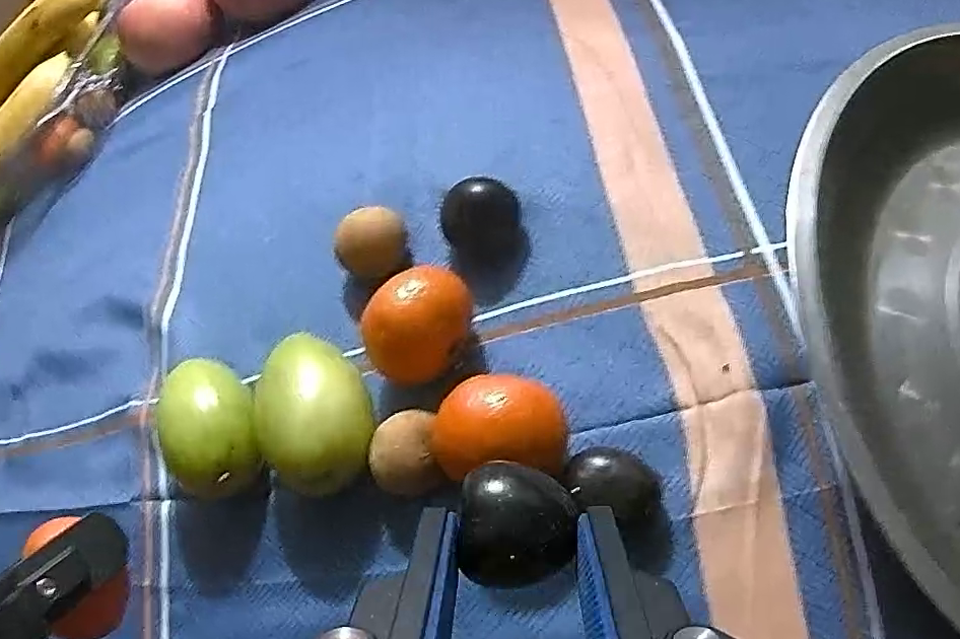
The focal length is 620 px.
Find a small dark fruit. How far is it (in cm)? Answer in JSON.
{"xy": [521, 518], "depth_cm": 11.4}
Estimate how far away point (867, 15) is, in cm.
21.1
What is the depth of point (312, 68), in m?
0.284
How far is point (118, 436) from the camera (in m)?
0.231
